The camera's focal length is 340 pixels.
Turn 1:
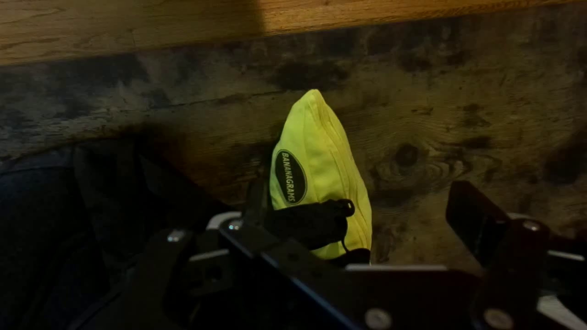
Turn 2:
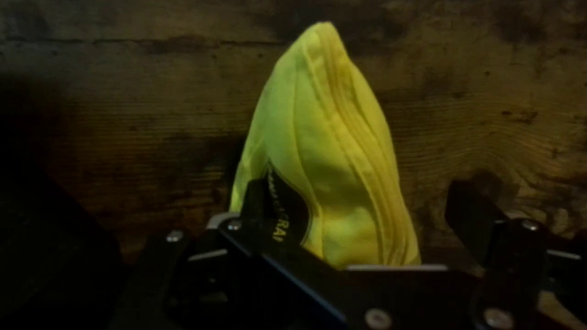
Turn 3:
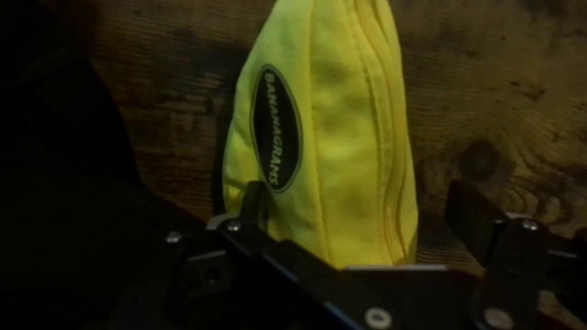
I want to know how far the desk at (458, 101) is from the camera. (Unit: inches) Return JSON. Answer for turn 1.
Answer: {"value_in": 13.4}
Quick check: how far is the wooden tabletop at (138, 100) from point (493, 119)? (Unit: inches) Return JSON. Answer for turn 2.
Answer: {"value_in": 7.6}
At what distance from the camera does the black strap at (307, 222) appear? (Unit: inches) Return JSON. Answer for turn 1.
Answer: {"value_in": 10.7}
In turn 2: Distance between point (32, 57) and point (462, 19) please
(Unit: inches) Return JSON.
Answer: {"value_in": 8.3}
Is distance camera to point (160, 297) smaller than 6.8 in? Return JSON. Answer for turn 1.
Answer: {"value": true}
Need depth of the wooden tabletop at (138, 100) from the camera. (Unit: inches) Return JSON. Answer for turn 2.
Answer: {"value_in": 6.5}
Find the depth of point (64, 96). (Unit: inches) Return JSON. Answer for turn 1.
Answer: {"value_in": 11.8}
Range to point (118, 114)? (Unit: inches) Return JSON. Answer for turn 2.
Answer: {"value_in": 6.5}
